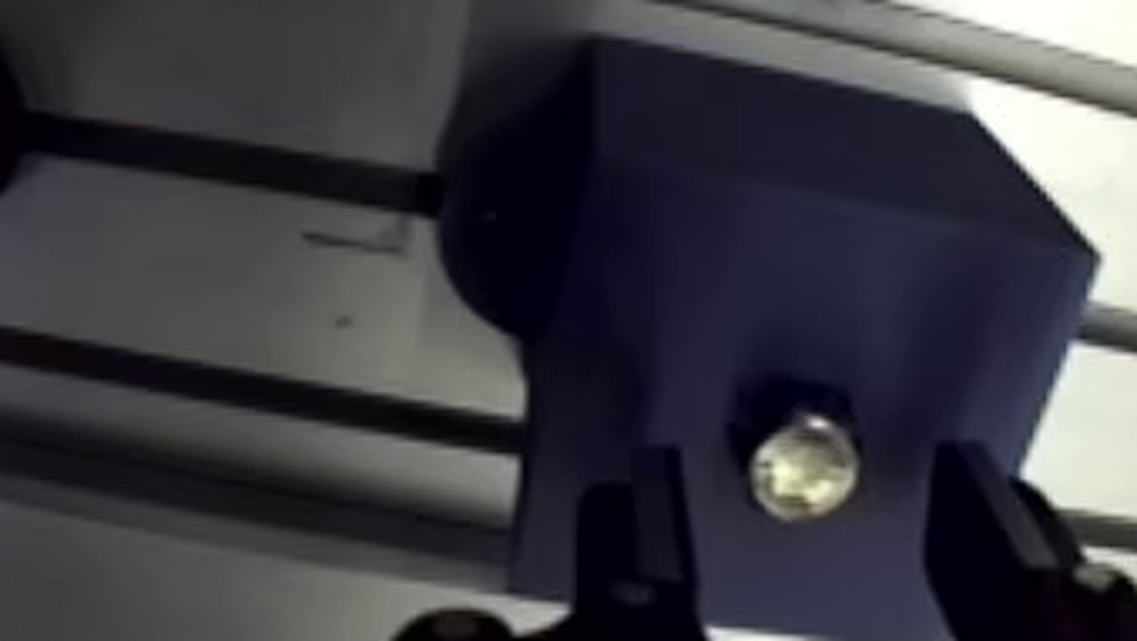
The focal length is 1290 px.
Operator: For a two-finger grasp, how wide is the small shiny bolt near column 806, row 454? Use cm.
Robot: approximately 1.6 cm
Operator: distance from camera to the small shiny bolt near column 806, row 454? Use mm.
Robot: approximately 178 mm
